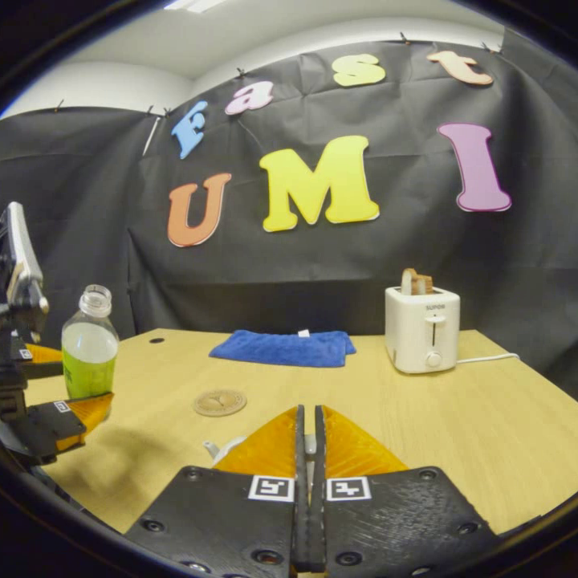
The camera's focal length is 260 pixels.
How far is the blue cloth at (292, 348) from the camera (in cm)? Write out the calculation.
Physical size ~ 37.4 cm
Edges: (213, 348), (355, 349)
Size in the image = sqrt((355 - 213)**2 + (349 - 348)**2) = 142 px
Depth = focal length * physical size / size in the image = 260 * 37.4 / 142 = 68.5 cm
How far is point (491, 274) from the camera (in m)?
0.59
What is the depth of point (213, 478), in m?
0.07
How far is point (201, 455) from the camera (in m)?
0.26
